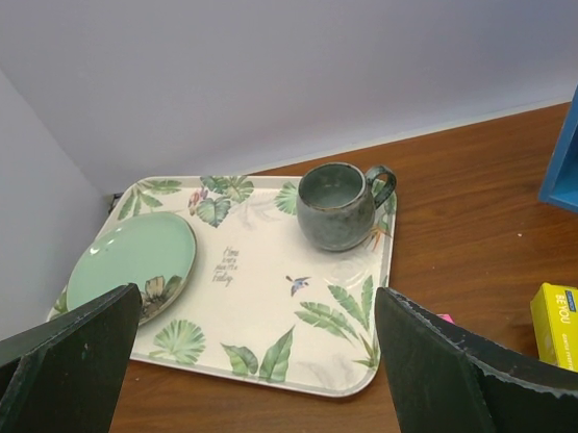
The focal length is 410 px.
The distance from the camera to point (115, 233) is six hundred thirteen millimetres.
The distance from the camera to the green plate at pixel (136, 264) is five hundred seventy-one millimetres.
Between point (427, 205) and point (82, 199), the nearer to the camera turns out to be point (427, 205).
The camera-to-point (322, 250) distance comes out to five hundred thirty millimetres.
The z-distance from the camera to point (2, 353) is eighty-two millimetres.
